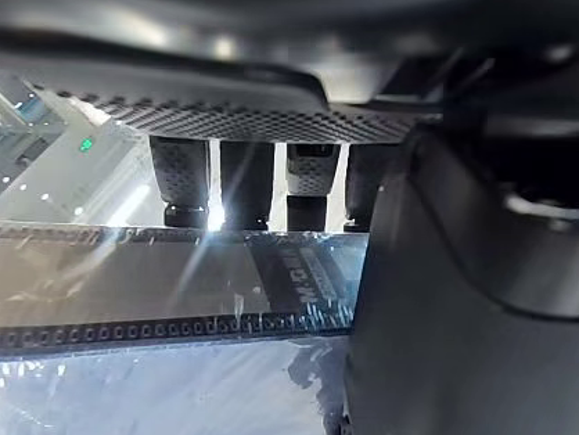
camera range to pixel (38, 417)	7.1cm
depth order pixel (67, 90) vs pixel (280, 417) - farther	Pixel (280, 417)
camera depth of pixel (212, 407)	8.2cm
pixel (316, 392) z-depth	8.5cm
pixel (503, 255) compared to pixel (87, 407), nearer	Pixel (503, 255)
